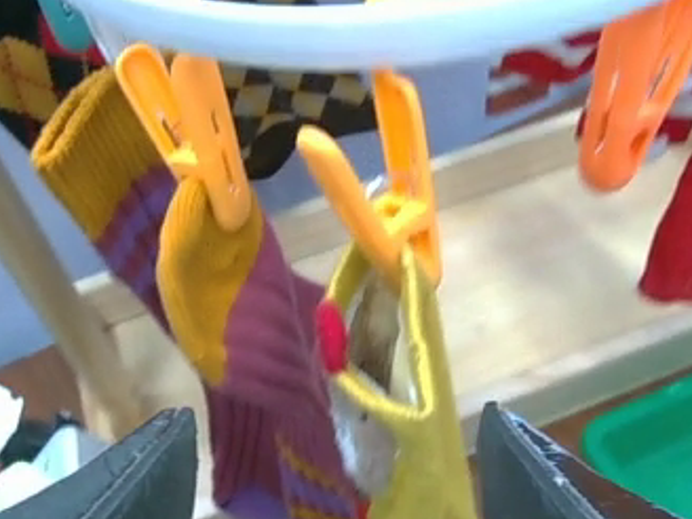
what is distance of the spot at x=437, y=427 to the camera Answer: It's about 20 centimetres away.
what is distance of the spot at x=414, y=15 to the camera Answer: It's about 19 centimetres away.
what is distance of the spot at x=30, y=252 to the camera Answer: It's about 43 centimetres away.
